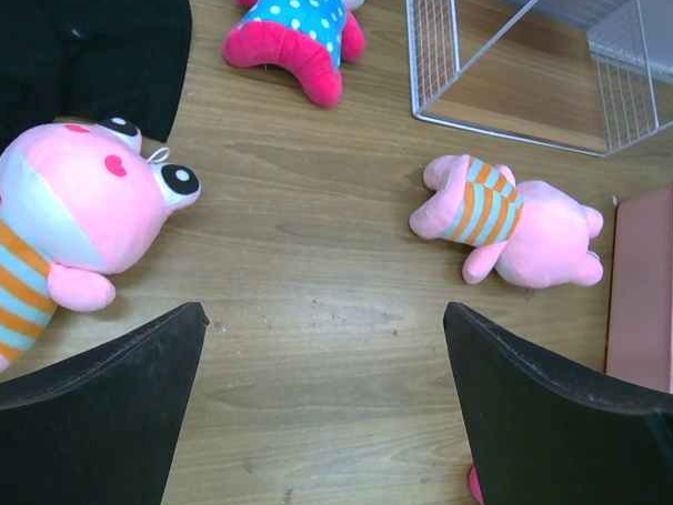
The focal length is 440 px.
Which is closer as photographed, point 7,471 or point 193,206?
point 7,471

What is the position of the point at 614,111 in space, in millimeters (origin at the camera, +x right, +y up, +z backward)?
(404, 205, -624)

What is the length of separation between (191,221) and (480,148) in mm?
341

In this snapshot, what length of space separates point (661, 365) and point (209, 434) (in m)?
0.455

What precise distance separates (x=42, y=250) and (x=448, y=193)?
32.5cm

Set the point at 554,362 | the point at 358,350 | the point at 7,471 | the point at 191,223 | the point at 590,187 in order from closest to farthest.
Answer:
1. the point at 7,471
2. the point at 554,362
3. the point at 191,223
4. the point at 358,350
5. the point at 590,187

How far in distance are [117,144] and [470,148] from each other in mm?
377

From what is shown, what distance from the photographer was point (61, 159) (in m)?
0.268

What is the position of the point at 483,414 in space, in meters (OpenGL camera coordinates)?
(0.038, -0.042, -0.110)

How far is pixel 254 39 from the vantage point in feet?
1.245

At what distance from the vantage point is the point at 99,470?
87 mm

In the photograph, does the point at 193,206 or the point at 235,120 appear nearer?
the point at 193,206

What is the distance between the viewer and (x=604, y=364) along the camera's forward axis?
518 millimetres

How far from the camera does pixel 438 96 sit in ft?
1.460

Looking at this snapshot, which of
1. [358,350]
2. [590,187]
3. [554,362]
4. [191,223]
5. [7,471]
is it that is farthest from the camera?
[590,187]

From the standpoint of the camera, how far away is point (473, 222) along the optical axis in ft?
1.352

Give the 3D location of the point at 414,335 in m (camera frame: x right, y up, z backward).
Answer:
(0.078, -0.083, -0.432)

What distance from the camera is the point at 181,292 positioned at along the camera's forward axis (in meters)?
0.361

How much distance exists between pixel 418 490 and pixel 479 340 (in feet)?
1.149

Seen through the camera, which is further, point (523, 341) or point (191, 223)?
point (191, 223)

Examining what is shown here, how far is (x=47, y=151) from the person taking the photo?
26.8 centimetres

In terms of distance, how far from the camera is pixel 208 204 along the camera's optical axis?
0.385 metres

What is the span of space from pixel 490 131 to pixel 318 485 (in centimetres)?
42.8
